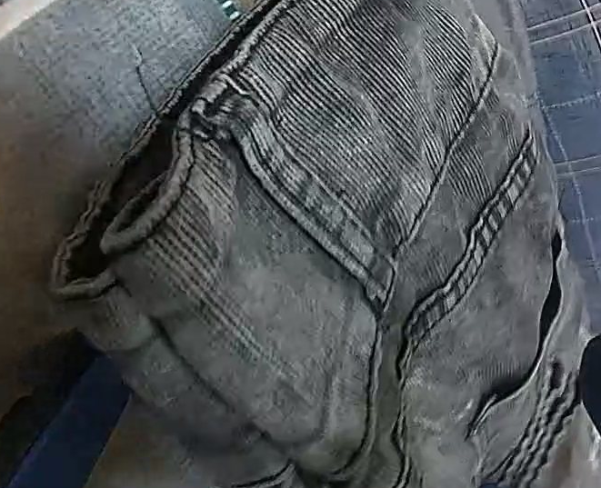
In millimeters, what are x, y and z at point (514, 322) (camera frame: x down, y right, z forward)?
(31, 79, 198)

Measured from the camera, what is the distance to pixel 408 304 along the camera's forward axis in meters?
0.157

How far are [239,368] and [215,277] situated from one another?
0.020m

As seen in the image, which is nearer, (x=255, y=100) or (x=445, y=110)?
(x=255, y=100)

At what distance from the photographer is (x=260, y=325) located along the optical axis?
0.377ft

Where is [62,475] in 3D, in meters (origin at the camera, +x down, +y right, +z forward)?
(0.040, -0.040, 0.083)

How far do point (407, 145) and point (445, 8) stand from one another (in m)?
0.058

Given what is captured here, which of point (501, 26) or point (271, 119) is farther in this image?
point (501, 26)

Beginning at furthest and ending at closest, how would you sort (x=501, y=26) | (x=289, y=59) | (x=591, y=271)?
(x=591, y=271)
(x=501, y=26)
(x=289, y=59)

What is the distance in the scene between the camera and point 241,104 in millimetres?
121

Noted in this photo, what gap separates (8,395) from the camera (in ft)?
0.361

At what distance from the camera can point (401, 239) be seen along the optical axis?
0.503ft

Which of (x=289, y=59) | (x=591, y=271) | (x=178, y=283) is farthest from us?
(x=591, y=271)

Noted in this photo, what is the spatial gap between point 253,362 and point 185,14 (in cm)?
9.6

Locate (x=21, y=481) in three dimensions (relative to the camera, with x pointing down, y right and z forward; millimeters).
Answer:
(36, -41, 70)

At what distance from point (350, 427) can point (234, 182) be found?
6.6 cm

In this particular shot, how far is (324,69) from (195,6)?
4.4 centimetres

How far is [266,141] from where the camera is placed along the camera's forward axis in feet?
0.404

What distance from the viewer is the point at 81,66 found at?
122 mm

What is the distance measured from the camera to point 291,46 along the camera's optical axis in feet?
0.437

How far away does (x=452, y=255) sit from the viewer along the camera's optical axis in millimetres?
172
